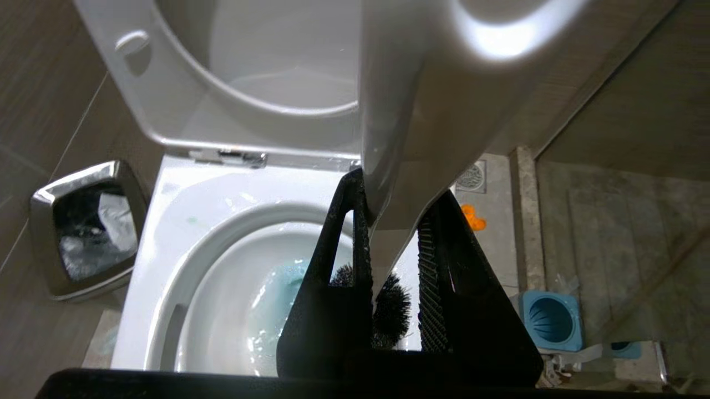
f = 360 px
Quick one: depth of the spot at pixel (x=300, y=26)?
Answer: Approximately 31.4 centimeters.
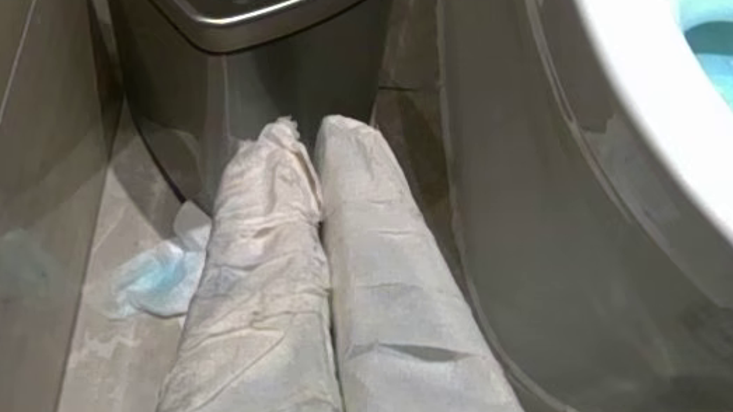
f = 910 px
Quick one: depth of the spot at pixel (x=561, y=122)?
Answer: Approximately 48.5 centimeters.
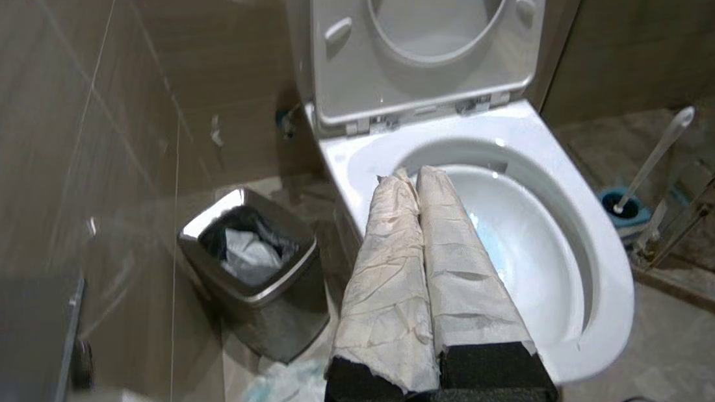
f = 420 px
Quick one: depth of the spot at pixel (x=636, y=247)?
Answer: Approximately 98.7 centimeters.
